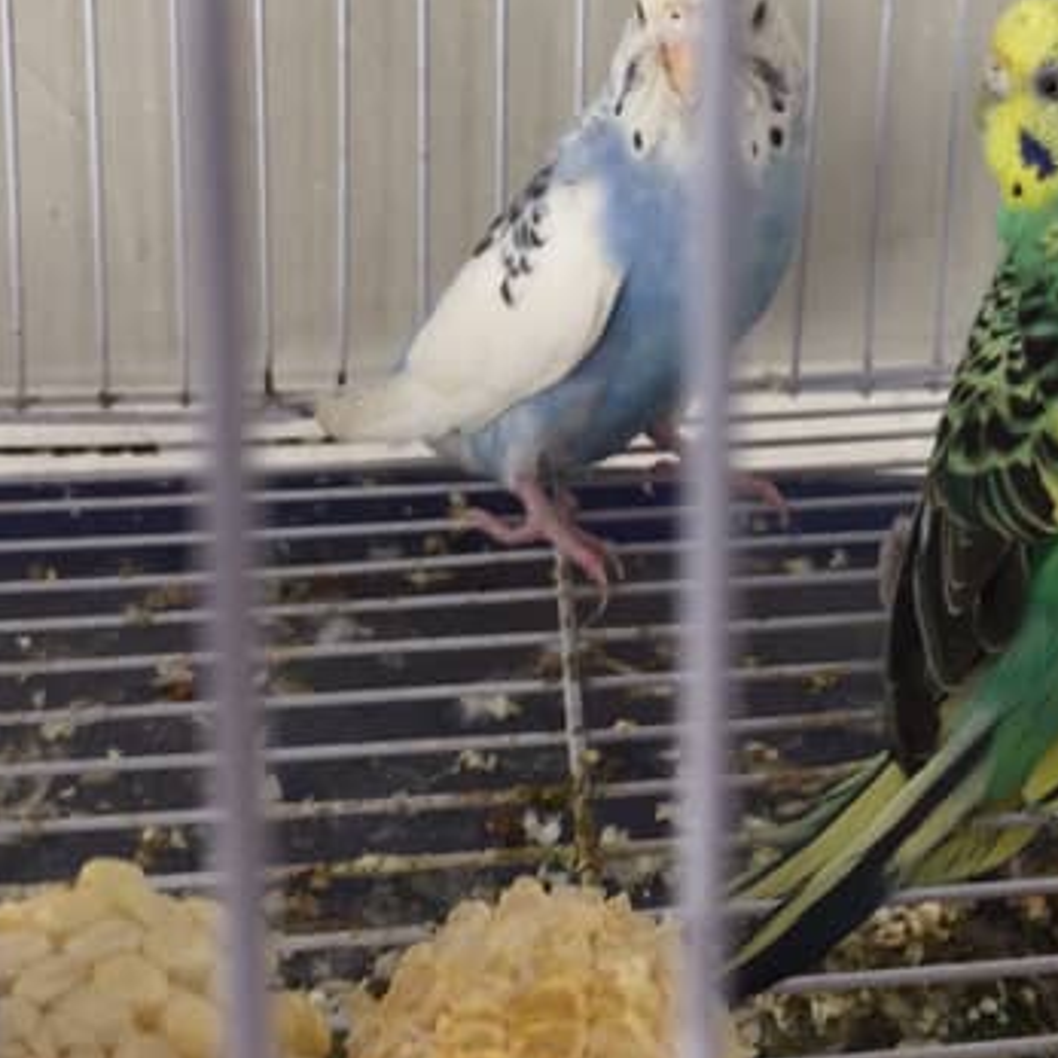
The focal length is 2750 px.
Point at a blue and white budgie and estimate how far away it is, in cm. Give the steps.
Location: (599, 275)
Edge pixels: (471, 513), (769, 1)
Apparent size = √((769 - 471)² + (513 - 1)²) = 592 px
Actual size ≈ 10.6 cm
Distance = focal length · actual size / apparent size = 2750 · 10.6 / 592 = 49.2 cm
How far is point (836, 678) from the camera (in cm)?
46.4
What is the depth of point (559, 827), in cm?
42.3
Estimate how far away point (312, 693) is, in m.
0.455
